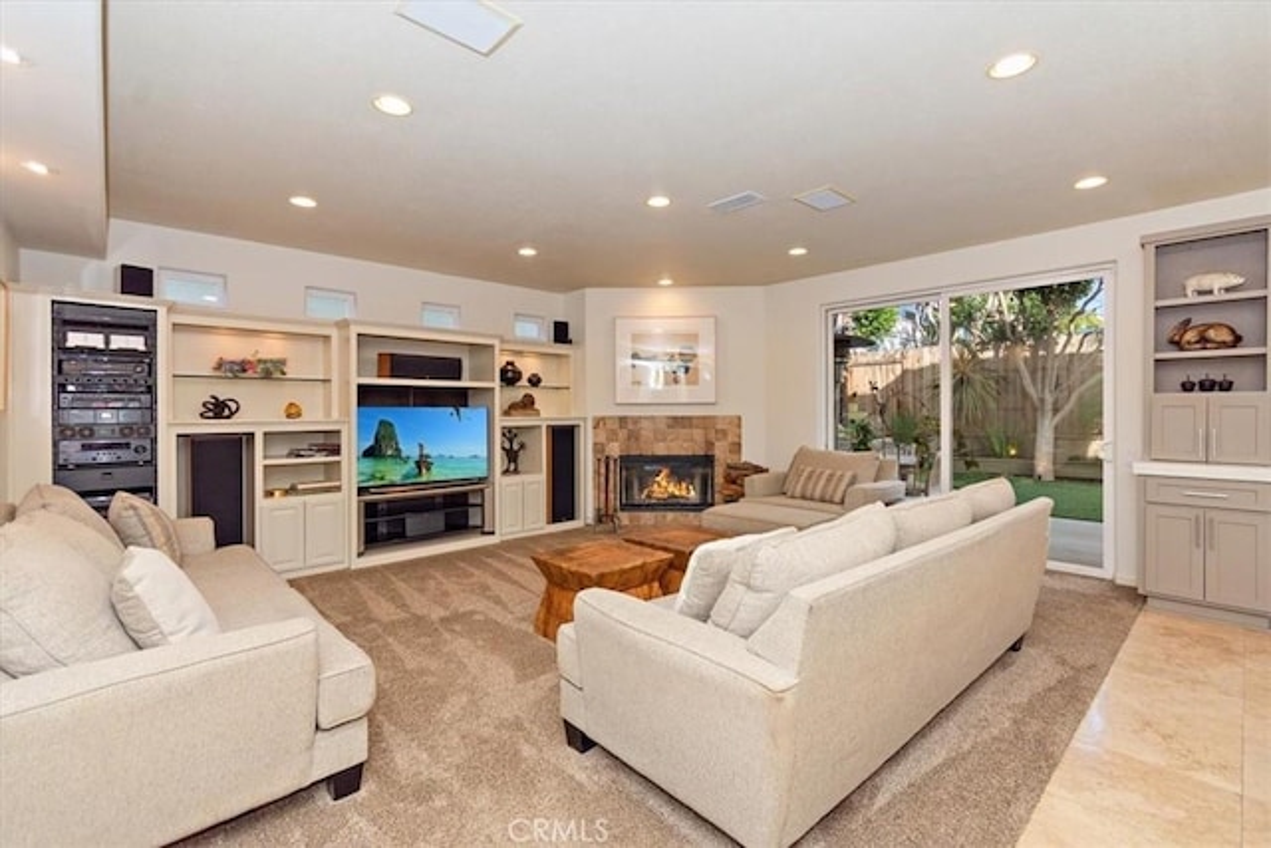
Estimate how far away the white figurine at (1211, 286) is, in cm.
382.1
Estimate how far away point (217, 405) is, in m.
4.56
